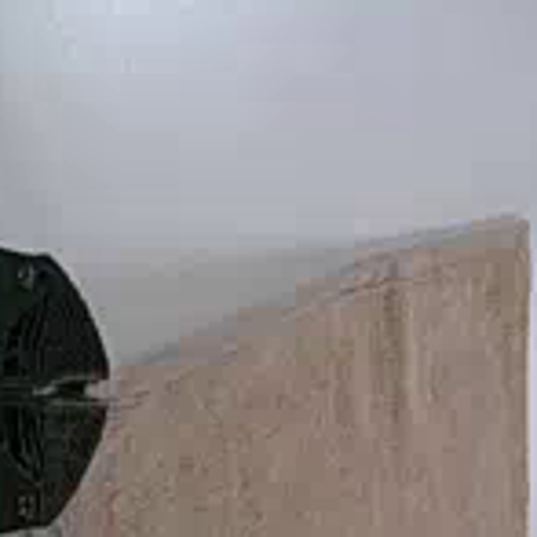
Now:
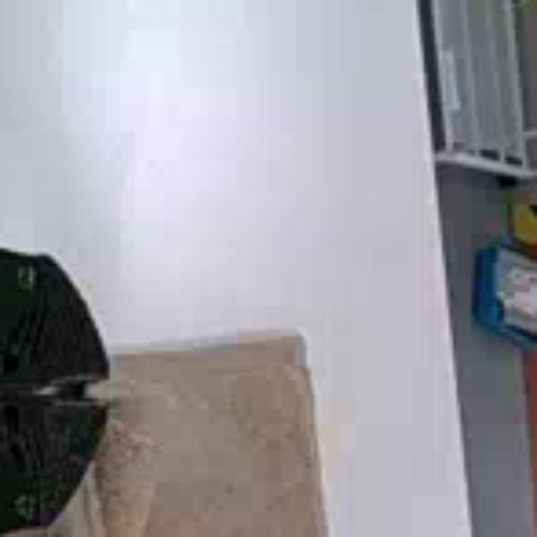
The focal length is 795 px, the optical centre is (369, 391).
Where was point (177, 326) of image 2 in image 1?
[425, 215]
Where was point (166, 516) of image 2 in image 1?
[422, 402]
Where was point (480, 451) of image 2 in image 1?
hidden
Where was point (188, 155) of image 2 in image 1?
[437, 30]
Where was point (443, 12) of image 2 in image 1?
out of view
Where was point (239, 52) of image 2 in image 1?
out of view
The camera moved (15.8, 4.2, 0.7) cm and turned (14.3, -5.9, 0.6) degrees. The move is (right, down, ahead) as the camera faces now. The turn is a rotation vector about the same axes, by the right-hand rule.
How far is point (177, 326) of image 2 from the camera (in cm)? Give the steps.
Match in image 1: (425, 215)
Lens distortion: small
Without the rotation = (425, 215) rotated by (-14.3, 5.9, -0.6) degrees = (505, 414)
Parallax in x = 505 - 177 = 328 px
Pixels from centre = 505 - 369 = 136 px
Depth = (focal length * move right - pixels from centre * move ahead) / parallax = (795 * 15.8 - 136 * 0.7) / 328 = (12561 - 95.2) / 328 = 12465.8 / 328 = 38.0 cm
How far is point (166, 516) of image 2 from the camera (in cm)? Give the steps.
Match in image 1: (422, 402)
Lens distortion: small
Without the rotation = (422, 402) rotated by (-14.3, 5.9, -0.6) degrees = (510, 606)
Parallax in x = 510 - 166 = 344 px
Pixels from centre = 510 - 369 = 141 px
Depth = (focal length * move right - pixels from centre * move ahead) / parallax = (795 * 15.8 - 141 * 0.7) / 344 = (12561 - 98.7) / 344 = 12462.3 / 344 = 36.2 cm
